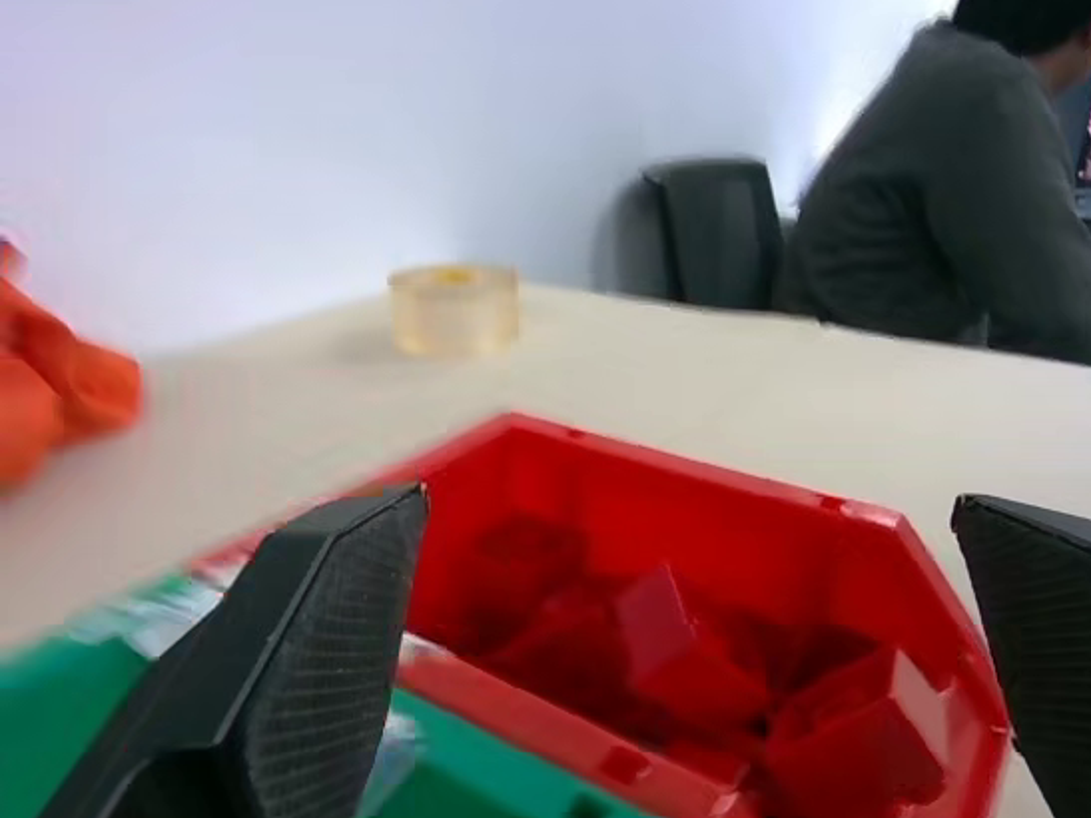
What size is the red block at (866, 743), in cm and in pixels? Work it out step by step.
Real size ≈ 4.5 cm
Edges: (777, 783), (945, 709)
Size in pixels = √((945 − 777)² + (783 − 709)²) = 184 px
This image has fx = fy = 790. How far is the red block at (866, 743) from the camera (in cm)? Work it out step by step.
Distance = focal length × real size / size in pixels = 790 × 4.5 / 184 = 19.3 cm
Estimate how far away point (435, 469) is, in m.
0.265
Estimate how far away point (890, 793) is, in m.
0.184
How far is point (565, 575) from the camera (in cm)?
28.1
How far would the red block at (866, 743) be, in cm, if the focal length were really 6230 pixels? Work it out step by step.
Distance = focal length × real size / size in pixels = 6230 × 4.5 / 184 = 152.4 cm
